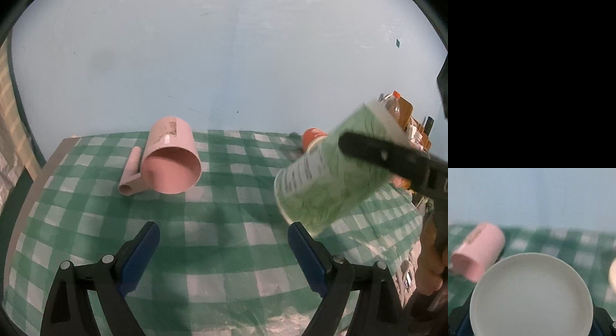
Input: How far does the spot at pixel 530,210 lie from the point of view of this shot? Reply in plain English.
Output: The spot at pixel 530,210 is at a depth of 355 mm.
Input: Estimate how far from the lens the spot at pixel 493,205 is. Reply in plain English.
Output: From the viewpoint of this photo, the spot at pixel 493,205 is 378 mm away.
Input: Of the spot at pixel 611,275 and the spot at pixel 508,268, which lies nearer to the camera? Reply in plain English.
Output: Between the spot at pixel 611,275 and the spot at pixel 508,268, the one more in the foreground is the spot at pixel 508,268.
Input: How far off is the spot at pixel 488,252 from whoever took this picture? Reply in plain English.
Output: Relative to the camera, the spot at pixel 488,252 sits at a depth of 279 mm.
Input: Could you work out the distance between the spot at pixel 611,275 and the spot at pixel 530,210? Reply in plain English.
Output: Between the spot at pixel 611,275 and the spot at pixel 530,210, the distance is 216 mm.
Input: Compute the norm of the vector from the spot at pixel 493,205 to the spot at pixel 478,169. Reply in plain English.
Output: The spot at pixel 493,205 and the spot at pixel 478,169 are 95 mm apart.
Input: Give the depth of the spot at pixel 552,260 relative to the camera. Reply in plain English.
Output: In camera coordinates, the spot at pixel 552,260 has a depth of 93 mm.
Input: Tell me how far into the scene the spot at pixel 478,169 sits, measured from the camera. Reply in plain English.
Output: The camera sees the spot at pixel 478,169 at a depth of 319 mm.
